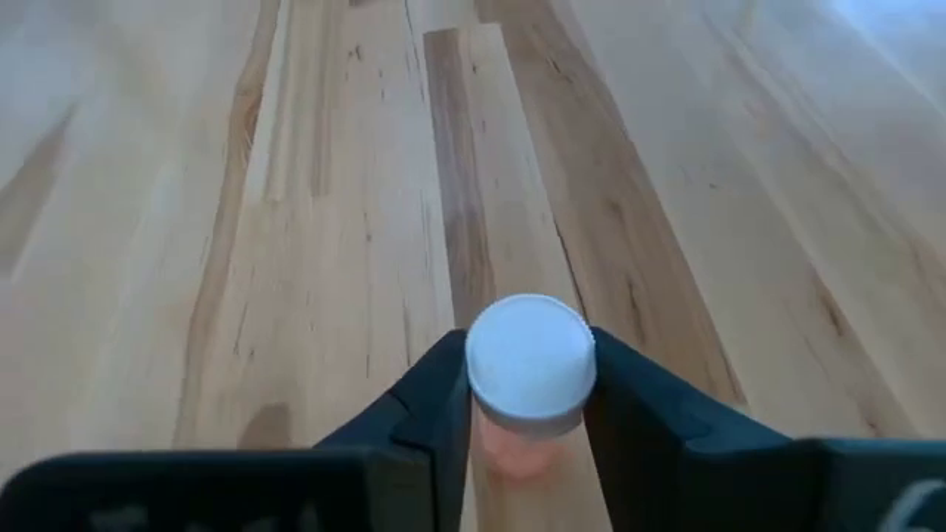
For the white cap, is its width over 5 cm? no
